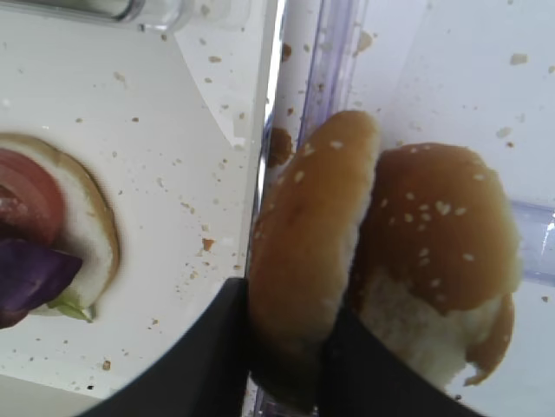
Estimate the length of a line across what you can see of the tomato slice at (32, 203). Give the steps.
Physical size ≈ 3.5 cm
Endpoints: (32, 161), (32, 241)
Size in the image = 241 - 161 = 80 px
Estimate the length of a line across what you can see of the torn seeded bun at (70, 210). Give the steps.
Physical size ≈ 7.7 cm
Endpoints: (37, 138), (105, 287)
Size in the image = √((105 - 37)² + (287 - 138)²) = 164 px
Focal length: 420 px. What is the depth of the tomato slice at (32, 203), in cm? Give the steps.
Distance = focal length · physical size / size in the image = 420 · 3.5 / 80 = 18.4 cm
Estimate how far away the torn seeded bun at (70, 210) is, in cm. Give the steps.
Distance = focal length · physical size / size in the image = 420 · 7.7 / 164 = 19.7 cm
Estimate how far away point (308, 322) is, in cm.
8.8
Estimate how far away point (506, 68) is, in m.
0.16
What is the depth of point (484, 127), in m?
0.17
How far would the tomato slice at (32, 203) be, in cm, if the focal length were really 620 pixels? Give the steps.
Distance = focal length · physical size / size in the image = 620 · 3.5 / 80 = 27.1 cm
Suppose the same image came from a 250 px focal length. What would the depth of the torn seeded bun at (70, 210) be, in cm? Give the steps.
Distance = focal length · physical size / size in the image = 250 · 7.7 / 164 = 11.7 cm
